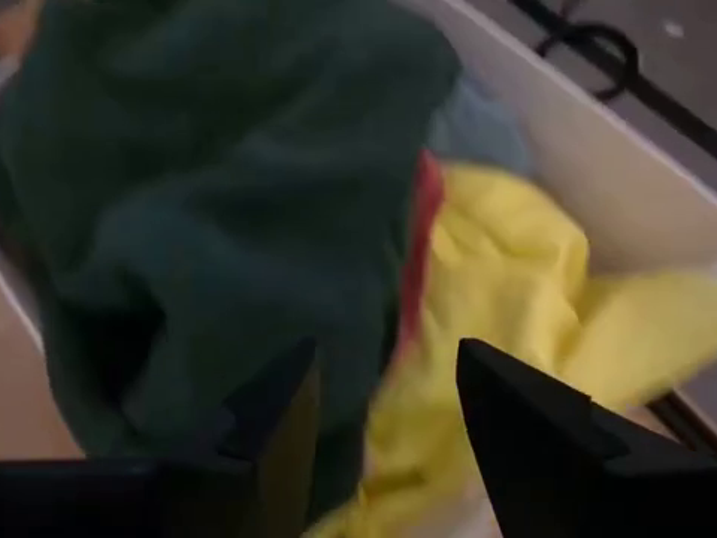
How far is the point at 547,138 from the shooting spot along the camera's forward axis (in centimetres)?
29.5

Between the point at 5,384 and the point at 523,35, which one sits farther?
the point at 523,35

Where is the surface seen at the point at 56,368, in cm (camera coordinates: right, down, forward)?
(-14.6, 4.8, 22.6)

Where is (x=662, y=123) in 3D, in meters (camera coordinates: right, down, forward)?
(0.880, -0.422, 1.424)

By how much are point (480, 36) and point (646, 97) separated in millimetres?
1443

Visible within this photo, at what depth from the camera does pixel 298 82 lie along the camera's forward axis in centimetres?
26.2

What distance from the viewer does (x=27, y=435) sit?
1.421 feet

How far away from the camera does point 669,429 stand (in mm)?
404

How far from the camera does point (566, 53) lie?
1508 mm

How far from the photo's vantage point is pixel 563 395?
7.6 cm

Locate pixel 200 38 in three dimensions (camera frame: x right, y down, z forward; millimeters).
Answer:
(-86, -126, 260)

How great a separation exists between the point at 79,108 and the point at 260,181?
4.67 inches

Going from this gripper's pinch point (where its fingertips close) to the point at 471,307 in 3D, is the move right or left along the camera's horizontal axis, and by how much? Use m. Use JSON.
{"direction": "right", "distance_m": 0.055}

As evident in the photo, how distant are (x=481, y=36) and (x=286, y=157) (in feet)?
0.49

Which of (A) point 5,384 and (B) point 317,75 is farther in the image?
(A) point 5,384

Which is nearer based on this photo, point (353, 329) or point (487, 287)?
point (353, 329)

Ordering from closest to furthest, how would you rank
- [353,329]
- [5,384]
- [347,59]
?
[353,329], [347,59], [5,384]

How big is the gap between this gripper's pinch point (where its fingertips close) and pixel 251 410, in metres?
0.05

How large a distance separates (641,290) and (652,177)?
0.06 meters

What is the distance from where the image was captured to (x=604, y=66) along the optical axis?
148.7cm

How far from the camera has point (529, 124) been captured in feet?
0.98

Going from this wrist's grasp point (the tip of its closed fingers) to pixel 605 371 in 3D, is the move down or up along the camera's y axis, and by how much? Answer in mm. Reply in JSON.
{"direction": "down", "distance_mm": 29}

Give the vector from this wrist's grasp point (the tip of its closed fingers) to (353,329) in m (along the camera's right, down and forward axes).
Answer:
(-0.009, 0.008, 0.104)

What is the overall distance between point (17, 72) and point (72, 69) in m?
0.04

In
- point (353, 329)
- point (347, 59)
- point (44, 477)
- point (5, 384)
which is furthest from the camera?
point (5, 384)

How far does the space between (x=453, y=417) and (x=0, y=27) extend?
26.65 inches

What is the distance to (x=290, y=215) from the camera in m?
0.23
